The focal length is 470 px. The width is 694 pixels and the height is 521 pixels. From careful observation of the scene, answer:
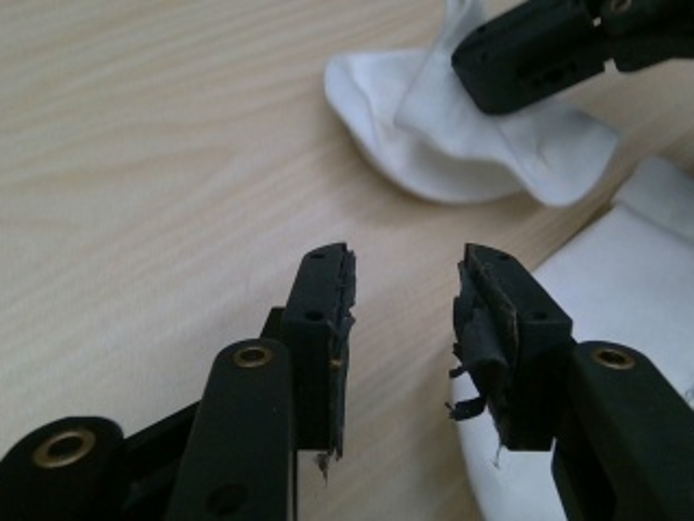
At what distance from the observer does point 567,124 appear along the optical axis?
0.165m

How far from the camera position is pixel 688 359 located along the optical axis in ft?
0.504

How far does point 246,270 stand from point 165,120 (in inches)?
2.72

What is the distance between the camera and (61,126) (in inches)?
6.50

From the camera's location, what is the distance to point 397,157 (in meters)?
0.166

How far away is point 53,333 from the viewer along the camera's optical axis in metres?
0.131

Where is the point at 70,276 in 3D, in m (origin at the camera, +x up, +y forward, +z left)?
(-0.005, 0.139, 0.080)

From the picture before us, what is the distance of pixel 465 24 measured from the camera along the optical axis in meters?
0.153

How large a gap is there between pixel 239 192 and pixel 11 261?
6.9cm

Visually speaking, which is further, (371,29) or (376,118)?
(371,29)

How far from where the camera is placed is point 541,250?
168 mm

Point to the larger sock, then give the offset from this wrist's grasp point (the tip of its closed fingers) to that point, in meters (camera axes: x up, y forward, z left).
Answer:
(690,285), offset (-0.003, 0.054, -0.111)

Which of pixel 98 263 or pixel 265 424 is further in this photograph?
pixel 98 263

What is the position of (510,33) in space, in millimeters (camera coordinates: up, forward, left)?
(66, 134, -48)

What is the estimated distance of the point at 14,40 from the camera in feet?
0.597

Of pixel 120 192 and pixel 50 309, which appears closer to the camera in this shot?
pixel 50 309

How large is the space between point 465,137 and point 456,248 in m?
0.038

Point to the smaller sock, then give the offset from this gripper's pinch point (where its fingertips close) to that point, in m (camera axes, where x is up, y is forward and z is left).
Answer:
[471,142], offset (0.044, 0.037, -0.025)

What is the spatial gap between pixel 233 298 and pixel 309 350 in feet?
0.255
